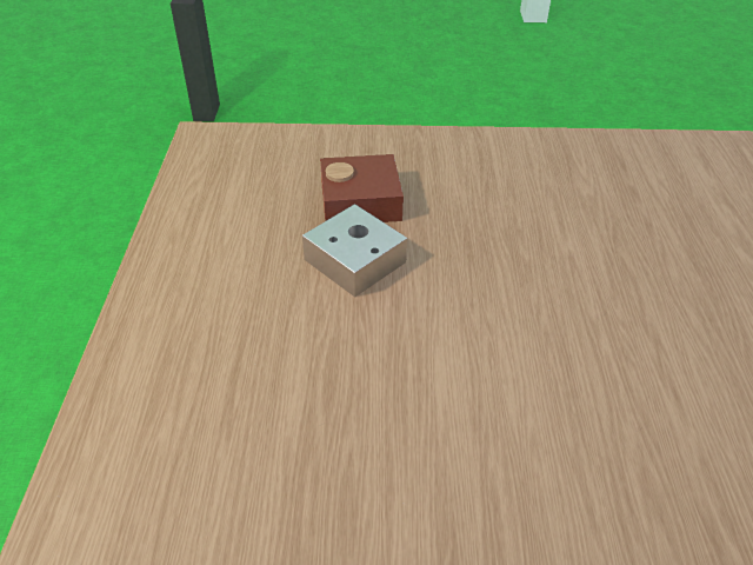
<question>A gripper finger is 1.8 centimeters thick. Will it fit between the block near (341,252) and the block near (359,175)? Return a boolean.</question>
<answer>false</answer>
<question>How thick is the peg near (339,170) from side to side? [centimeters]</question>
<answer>4.6</answer>
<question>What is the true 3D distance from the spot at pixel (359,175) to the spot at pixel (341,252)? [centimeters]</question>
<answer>18.8</answer>
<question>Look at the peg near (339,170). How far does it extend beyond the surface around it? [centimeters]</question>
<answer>0.7</answer>
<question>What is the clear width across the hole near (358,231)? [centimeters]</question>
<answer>3.1</answer>
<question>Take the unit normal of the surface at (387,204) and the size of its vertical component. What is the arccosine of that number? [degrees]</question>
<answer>90</answer>
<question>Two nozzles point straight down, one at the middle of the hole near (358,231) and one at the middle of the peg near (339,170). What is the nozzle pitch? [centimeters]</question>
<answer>14.8</answer>
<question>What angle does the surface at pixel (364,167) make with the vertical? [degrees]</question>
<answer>90</answer>
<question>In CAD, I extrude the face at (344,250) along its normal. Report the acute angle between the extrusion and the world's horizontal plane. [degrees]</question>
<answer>90</answer>
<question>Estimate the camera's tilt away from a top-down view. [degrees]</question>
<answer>46</answer>
